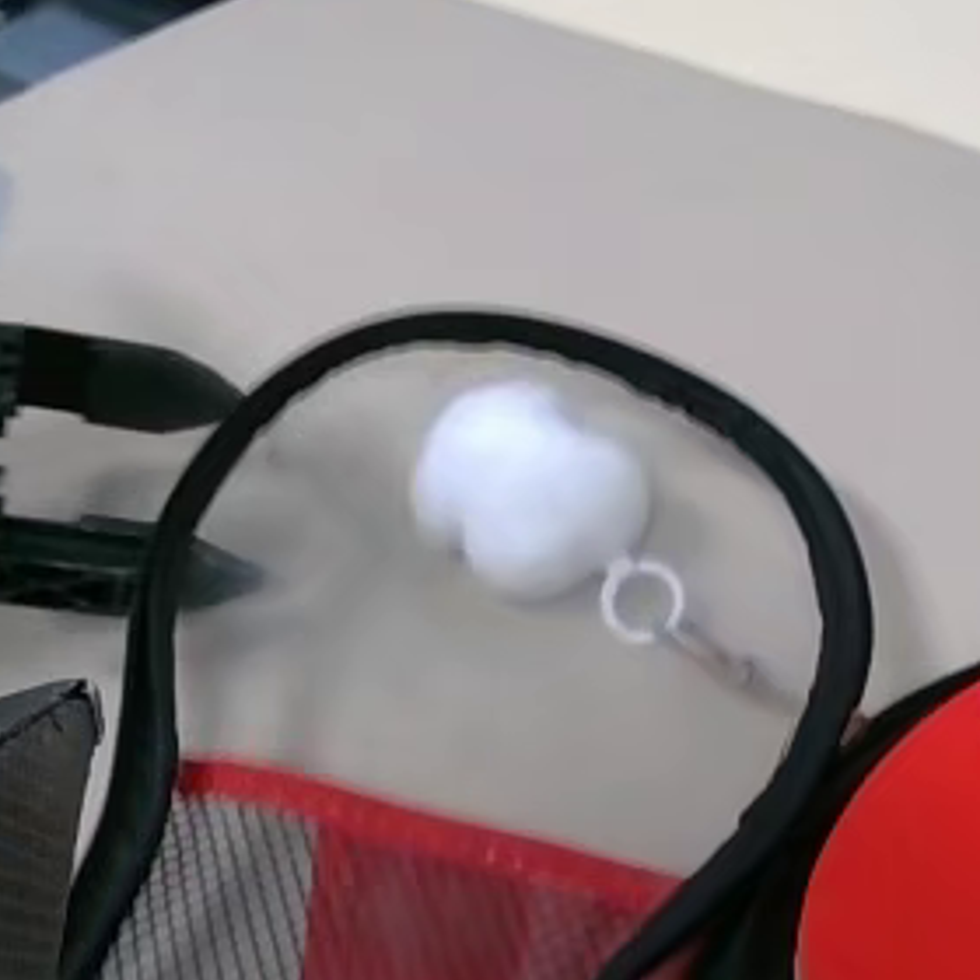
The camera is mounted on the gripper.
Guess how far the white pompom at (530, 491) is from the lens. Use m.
approx. 0.365 m
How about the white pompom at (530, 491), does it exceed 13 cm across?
no
